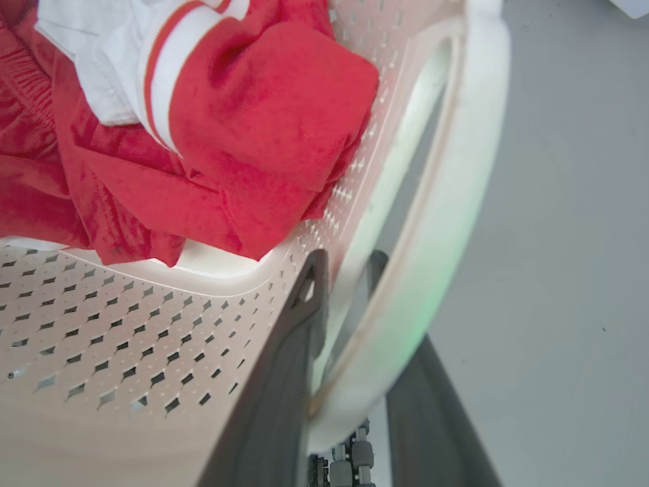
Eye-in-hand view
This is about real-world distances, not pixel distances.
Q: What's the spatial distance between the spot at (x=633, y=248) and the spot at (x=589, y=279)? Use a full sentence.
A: Between the spot at (x=633, y=248) and the spot at (x=589, y=279), the distance is 7.4 cm.
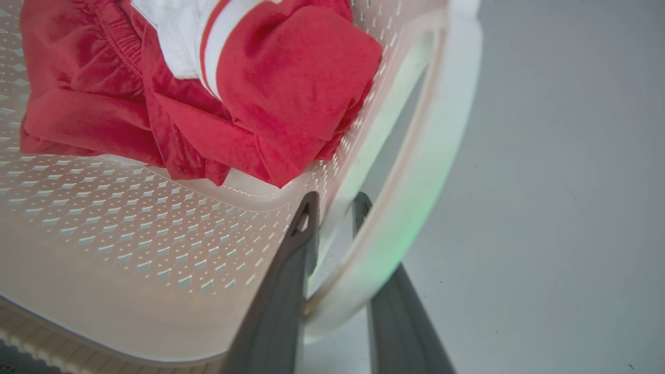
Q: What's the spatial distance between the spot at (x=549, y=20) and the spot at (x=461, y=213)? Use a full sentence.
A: Between the spot at (x=549, y=20) and the spot at (x=461, y=213), the distance is 18.0 cm.
